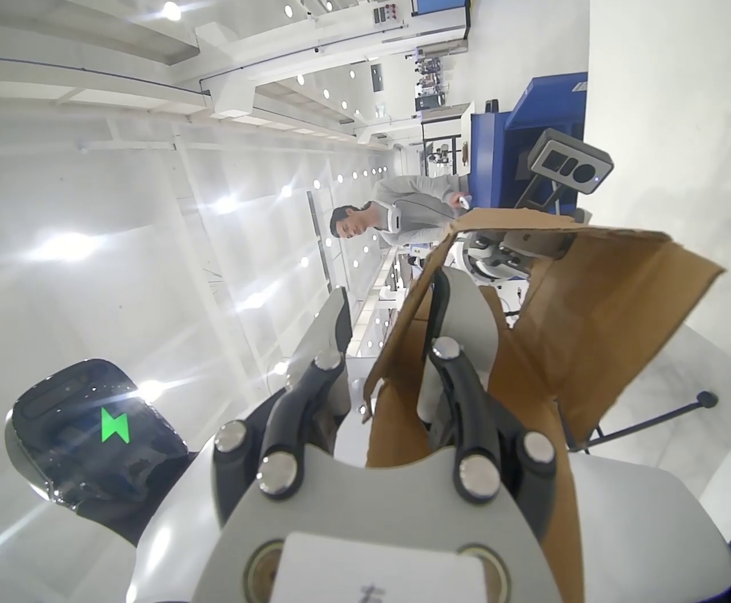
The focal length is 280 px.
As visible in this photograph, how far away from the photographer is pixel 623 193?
18.24 inches

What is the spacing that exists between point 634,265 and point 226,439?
0.612 ft

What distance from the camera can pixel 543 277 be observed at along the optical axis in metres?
0.204

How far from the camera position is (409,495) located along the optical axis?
0.188ft

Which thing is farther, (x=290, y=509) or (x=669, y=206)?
(x=669, y=206)

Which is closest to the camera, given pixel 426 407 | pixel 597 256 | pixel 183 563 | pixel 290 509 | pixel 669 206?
pixel 290 509

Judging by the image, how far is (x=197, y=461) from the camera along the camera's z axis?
0.989 feet

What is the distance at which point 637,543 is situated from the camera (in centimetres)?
25.5

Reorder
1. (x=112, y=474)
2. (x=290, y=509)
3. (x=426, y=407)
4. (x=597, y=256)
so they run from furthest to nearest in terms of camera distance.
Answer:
(x=112, y=474) > (x=597, y=256) > (x=426, y=407) > (x=290, y=509)

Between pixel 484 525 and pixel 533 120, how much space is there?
3.403 feet

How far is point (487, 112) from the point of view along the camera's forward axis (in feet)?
3.273

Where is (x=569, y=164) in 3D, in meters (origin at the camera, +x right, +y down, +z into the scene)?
(0.179, -0.114, 0.254)

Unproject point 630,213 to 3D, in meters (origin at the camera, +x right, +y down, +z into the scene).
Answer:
(0.425, -0.121, 0.452)

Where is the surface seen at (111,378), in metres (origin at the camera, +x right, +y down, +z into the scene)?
(-0.405, 0.142, 0.376)

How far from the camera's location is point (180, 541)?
0.228 meters

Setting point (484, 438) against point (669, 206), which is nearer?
point (484, 438)

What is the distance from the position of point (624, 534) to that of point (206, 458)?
1.539 feet

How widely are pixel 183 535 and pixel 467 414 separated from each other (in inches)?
13.24

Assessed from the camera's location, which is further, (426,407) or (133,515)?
(133,515)

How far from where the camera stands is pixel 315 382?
7.9 centimetres

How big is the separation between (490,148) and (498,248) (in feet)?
3.051

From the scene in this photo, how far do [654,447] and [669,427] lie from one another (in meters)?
0.149

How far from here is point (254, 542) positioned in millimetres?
49
